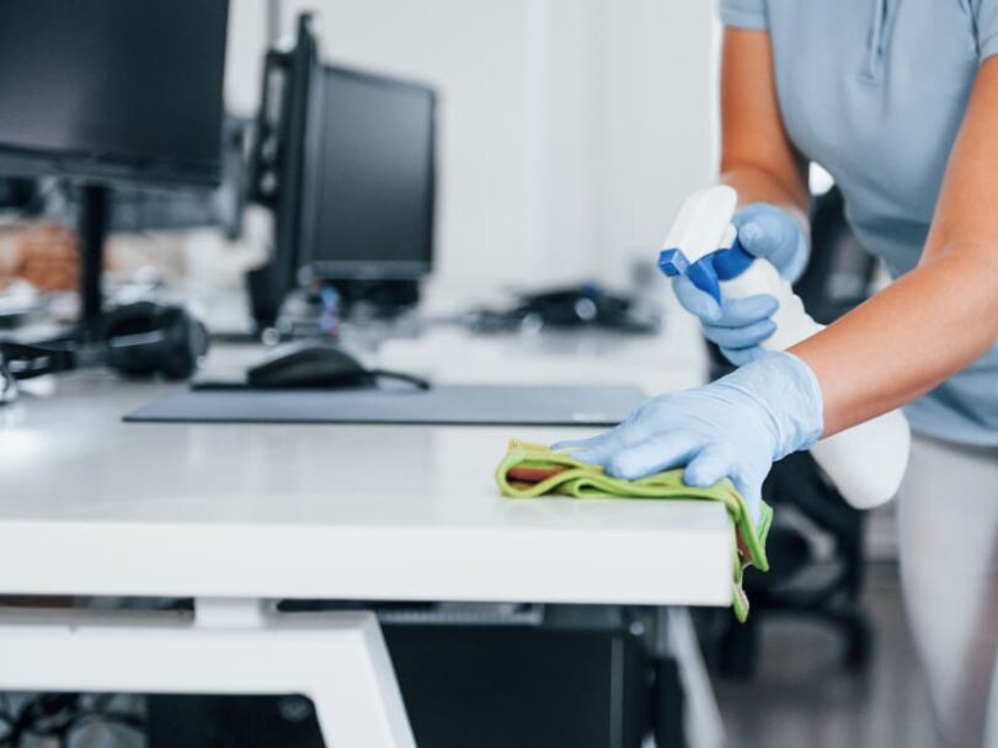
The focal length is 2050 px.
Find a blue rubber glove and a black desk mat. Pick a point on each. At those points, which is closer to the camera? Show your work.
Blue rubber glove: at (718, 428), depth: about 135.0 cm
Black desk mat: at (400, 405), depth: about 172.4 cm
Depths: 135.0 < 172.4
Answer: blue rubber glove
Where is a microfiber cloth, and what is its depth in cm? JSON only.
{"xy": [597, 484], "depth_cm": 130.0}
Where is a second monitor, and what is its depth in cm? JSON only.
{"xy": [369, 179], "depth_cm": 323.7}
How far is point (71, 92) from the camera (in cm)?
181.1
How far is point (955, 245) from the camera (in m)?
1.539
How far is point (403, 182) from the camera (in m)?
3.386
